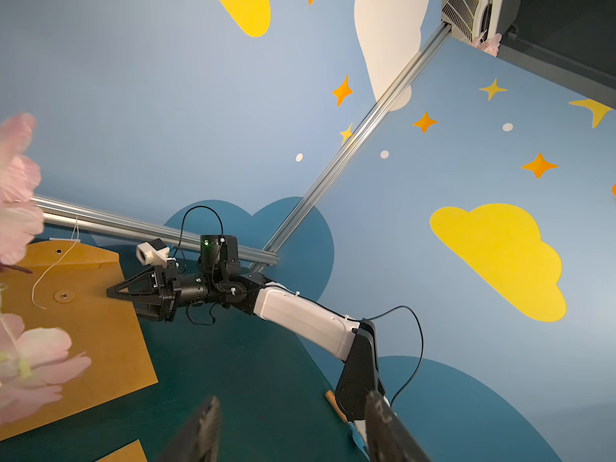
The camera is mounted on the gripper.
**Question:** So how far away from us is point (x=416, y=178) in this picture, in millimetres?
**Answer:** 785 mm.

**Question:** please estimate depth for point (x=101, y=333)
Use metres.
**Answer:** 0.361 m.

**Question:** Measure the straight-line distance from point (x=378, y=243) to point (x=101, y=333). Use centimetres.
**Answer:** 68.7 cm.

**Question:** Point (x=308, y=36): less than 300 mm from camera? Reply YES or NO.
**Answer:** NO.

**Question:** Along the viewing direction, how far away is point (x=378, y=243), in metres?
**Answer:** 0.796 m.

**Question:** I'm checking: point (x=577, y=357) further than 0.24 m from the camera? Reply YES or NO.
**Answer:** YES.

